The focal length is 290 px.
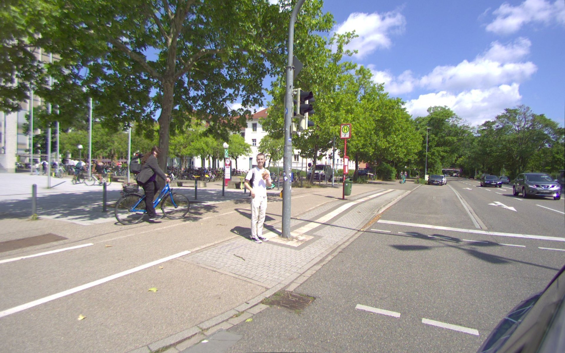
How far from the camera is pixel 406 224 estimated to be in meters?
8.46

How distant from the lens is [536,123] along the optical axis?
58.7 m

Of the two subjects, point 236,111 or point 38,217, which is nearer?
point 38,217

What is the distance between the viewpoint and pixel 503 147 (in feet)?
217

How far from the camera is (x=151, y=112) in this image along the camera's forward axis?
1358 centimetres

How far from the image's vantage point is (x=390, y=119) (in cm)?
3155

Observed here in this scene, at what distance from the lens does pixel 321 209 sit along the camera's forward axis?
10.0 metres

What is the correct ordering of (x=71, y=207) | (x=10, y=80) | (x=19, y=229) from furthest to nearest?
1. (x=71, y=207)
2. (x=10, y=80)
3. (x=19, y=229)

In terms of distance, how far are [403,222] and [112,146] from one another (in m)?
32.7

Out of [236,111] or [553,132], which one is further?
[553,132]

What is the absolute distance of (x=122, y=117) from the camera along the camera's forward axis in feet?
44.1

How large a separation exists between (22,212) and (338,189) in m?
15.0

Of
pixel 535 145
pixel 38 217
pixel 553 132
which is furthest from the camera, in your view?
pixel 535 145

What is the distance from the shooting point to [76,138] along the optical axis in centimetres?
3349

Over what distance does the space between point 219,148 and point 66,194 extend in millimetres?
16840

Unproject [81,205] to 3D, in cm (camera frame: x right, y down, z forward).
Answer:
(-660, 105, 979)

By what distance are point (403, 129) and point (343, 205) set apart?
2566cm

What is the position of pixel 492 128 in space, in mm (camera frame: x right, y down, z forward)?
(49151, -9929, 67046)

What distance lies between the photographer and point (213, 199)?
11.5m

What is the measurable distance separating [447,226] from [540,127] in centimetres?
7407

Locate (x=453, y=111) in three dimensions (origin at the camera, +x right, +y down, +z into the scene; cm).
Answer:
(3661, -1248, 6116)

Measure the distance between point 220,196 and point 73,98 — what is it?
240 inches

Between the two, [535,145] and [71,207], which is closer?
[71,207]
